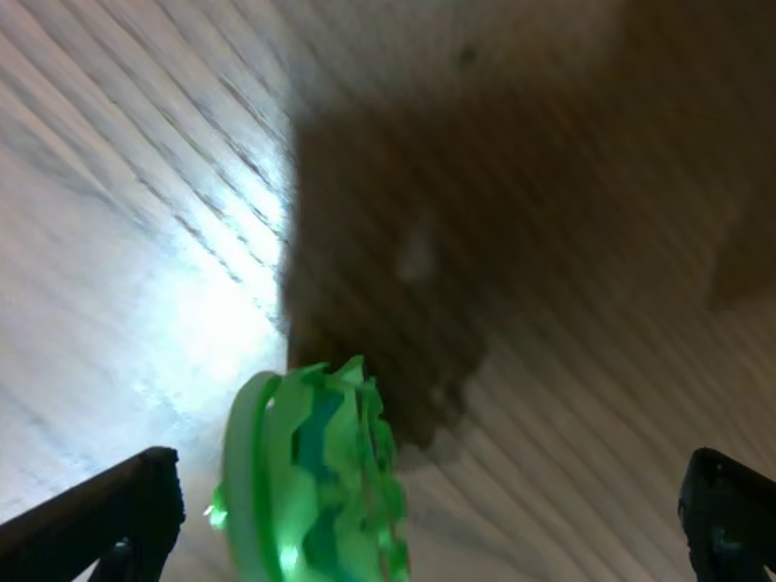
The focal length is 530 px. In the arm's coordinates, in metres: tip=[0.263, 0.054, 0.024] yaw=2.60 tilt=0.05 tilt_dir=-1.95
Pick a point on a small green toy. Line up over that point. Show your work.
Small green toy: at (309, 495)
Where the gripper would land: (420, 371)
Error right in the image ≈ -0.017 m
Error up in the image ≈ 0.004 m
Image right, in the arm's axes = (cos(yaw), sin(yaw)) = (cos(2.60), sin(2.60)) = (-0.857, 0.516)
Image up, in the arm's axes = (-sin(yaw), cos(yaw)) = (-0.516, -0.857)
Move = error right × image right + error up × image up = -0.017 × (-0.857, 0.516) + 0.004 × (-0.516, -0.857) = (0.013, -0.012) m
Goal = tip + move = (0.263, 0.054) + (0.013, -0.012) = (0.276, 0.042) m
Length of the move = √(0.013² + (-0.012)²) = 0.018 m
Lined up to begin with (within 0.02 m)? 0.018 < 0.02, so yes
